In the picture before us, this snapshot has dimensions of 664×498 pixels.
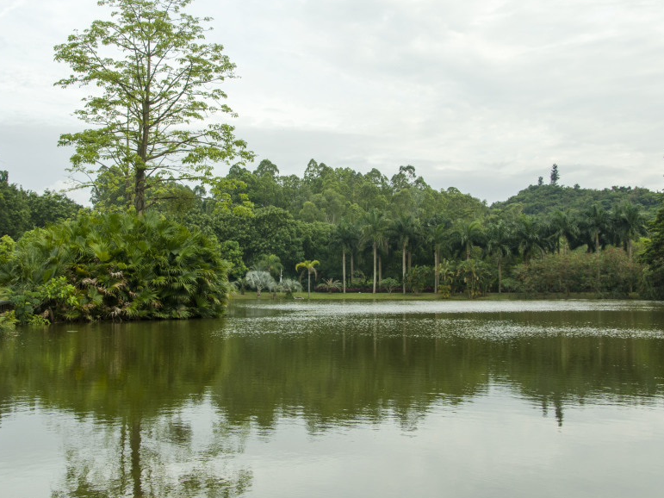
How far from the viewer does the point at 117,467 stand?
15.3 ft

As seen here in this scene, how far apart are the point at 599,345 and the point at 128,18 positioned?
18763mm

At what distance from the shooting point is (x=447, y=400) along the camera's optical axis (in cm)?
727

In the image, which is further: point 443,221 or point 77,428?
point 443,221

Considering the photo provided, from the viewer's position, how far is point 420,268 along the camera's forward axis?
59.3 metres

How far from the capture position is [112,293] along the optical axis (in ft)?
65.4

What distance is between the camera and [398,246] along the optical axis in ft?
197

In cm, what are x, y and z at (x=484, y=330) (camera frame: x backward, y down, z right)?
(-1675, 206, 387)

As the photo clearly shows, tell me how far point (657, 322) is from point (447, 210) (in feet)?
194

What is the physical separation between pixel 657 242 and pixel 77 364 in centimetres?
4198

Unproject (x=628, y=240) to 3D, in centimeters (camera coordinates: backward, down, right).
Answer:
(-5587, -71, 2507)

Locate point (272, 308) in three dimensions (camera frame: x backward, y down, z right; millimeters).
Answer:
(-31393, 2825, -2855)

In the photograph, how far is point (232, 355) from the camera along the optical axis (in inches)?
442

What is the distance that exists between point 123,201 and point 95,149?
5.04 meters

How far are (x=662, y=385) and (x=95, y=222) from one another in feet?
57.9

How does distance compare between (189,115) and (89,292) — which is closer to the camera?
(89,292)

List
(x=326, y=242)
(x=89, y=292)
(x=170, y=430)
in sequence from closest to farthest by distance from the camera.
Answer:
1. (x=170, y=430)
2. (x=89, y=292)
3. (x=326, y=242)

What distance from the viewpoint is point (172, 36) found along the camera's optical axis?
2304cm

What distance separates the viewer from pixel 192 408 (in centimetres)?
669

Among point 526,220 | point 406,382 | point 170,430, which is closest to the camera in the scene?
point 170,430

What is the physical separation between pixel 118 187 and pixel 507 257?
40.5 meters

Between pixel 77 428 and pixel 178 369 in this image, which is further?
pixel 178 369

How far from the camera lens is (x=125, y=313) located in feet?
66.4
